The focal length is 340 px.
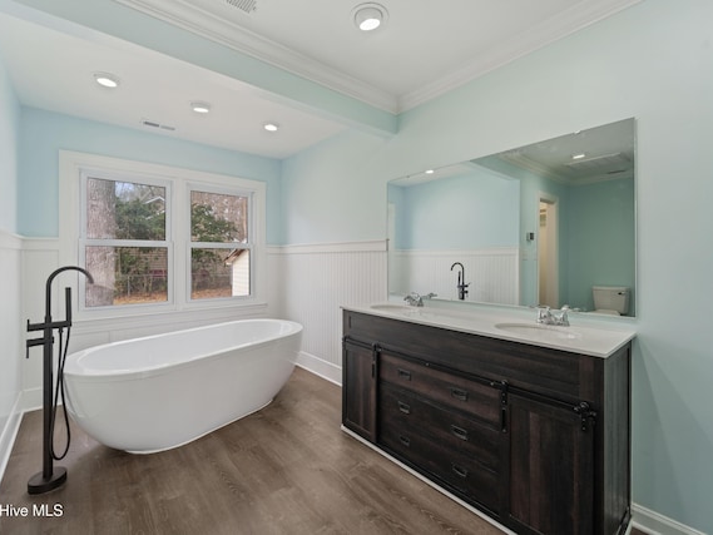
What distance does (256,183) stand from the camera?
13.7 ft

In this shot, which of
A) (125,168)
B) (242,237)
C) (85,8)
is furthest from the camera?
(242,237)

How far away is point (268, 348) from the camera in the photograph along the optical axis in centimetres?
268

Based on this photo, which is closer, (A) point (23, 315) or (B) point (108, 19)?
(B) point (108, 19)

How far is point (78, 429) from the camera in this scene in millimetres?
2526

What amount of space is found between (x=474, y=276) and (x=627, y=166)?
3.34ft

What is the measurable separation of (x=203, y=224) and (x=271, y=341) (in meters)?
1.94

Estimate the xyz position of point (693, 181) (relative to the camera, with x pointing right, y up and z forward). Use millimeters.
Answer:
(1505, 386, 1544)

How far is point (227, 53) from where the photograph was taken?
1.96m

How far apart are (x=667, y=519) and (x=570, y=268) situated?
1.23 metres

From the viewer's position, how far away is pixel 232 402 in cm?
254

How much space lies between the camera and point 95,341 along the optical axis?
3.12m

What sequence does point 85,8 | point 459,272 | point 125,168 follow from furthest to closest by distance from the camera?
point 125,168
point 459,272
point 85,8

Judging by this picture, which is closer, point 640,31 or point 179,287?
point 640,31

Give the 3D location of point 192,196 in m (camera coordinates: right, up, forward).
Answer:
(-1.86, 0.80, 3.77)

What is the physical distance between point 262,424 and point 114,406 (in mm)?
1042

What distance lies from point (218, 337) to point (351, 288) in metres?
1.45

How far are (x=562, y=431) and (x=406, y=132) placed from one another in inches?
91.0

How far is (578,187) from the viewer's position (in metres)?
1.93

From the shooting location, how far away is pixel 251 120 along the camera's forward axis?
3132 millimetres

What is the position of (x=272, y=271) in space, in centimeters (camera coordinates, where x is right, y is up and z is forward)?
(-110, -5, 436)

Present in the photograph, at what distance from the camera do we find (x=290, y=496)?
185 cm
